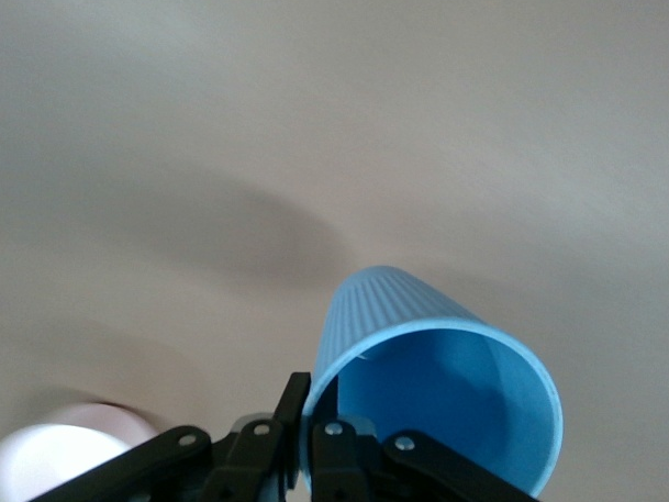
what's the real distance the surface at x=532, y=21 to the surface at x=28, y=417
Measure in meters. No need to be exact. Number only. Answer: 0.49
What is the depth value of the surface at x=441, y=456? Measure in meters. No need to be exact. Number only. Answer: 0.10
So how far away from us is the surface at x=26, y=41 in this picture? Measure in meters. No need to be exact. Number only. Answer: 0.28
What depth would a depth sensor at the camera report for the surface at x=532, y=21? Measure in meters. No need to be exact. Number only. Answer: 0.27
